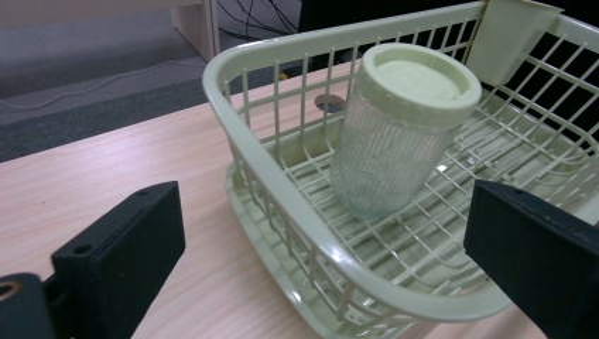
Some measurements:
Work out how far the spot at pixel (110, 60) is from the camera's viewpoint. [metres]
1.590
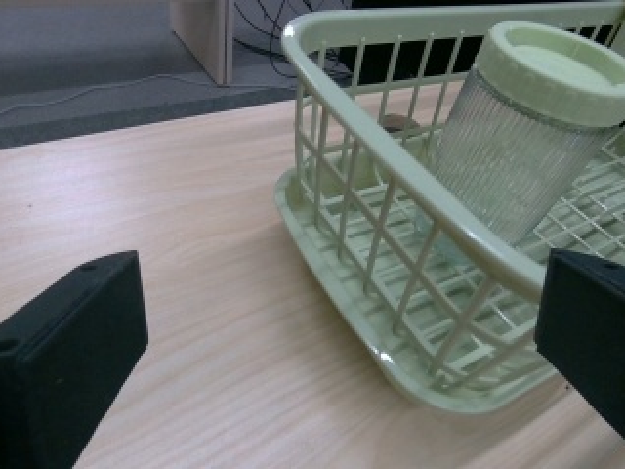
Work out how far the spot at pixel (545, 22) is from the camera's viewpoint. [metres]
0.351
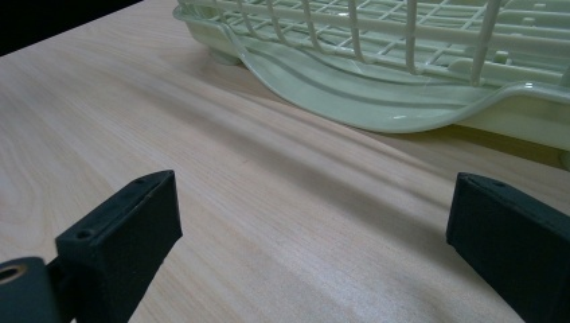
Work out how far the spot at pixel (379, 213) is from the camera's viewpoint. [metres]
0.161
